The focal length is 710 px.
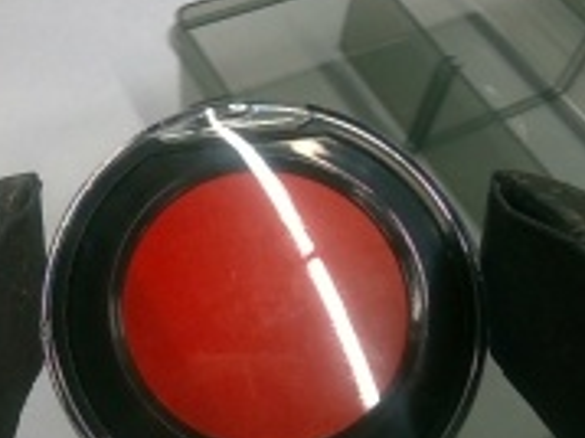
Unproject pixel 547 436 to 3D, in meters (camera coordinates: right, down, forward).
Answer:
(0.066, 0.057, 0.192)

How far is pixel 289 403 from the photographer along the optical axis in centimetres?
8.3

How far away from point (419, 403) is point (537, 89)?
20.2 cm

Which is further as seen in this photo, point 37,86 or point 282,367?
point 37,86

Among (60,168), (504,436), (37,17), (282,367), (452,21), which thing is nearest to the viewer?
(282,367)

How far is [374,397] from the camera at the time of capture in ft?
0.279

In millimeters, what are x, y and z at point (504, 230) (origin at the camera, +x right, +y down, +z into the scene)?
(26, 2, 93)

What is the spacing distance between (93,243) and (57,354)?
0.014 m

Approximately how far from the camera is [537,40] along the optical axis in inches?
10.48

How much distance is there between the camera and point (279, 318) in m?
0.085

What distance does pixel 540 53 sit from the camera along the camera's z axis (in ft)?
0.870

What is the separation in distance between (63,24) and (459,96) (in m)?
0.143

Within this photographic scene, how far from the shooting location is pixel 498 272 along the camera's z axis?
94 mm

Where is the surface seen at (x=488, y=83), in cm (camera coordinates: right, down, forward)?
(6.8, -4.8, 26.2)

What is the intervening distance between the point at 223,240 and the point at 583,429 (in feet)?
0.150

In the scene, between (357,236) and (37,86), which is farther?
(37,86)

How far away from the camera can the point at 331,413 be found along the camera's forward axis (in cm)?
8.3

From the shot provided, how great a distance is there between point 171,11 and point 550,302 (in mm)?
213

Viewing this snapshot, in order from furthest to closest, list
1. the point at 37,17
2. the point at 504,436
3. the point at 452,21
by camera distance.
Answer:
the point at 452,21 > the point at 37,17 > the point at 504,436

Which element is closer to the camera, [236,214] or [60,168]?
[236,214]

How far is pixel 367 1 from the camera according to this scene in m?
0.231

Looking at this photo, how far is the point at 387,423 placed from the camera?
8.5cm

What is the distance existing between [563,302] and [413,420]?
0.071ft
